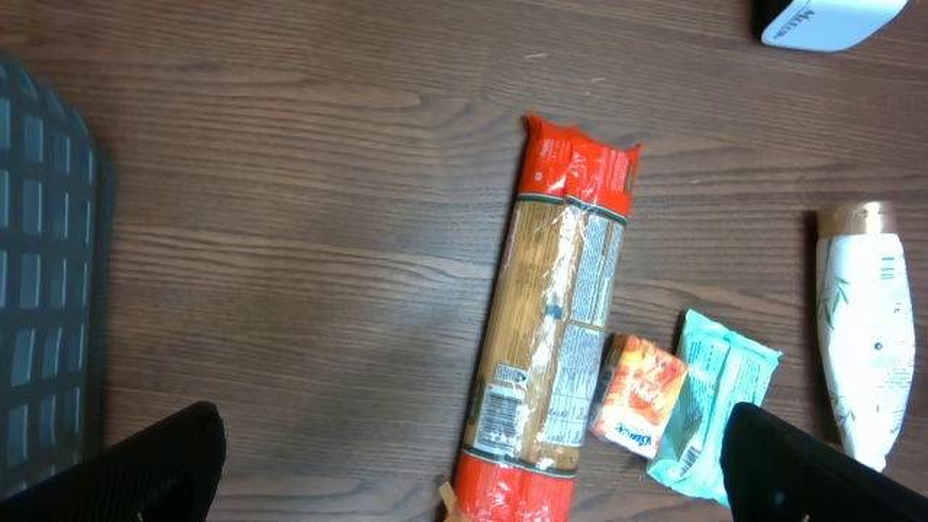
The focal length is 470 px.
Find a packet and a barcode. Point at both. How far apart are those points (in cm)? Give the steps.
Packet: at (732, 363), depth ≈ 34.9 cm
Barcode: at (498, 427), depth ≈ 31.6 cm
Offset across the image ≈ 18.1 cm
Depth offset = 34.9 − 31.6 = 3.3 cm
Total distance = √(offset across the image² + depth offset²) = √(18.1² + 3.3²) = 18.4 cm
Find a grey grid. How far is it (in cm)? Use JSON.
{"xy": [47, 144], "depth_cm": 25.1}
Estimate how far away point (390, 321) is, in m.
0.34
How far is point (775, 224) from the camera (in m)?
0.39
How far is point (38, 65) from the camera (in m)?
0.33
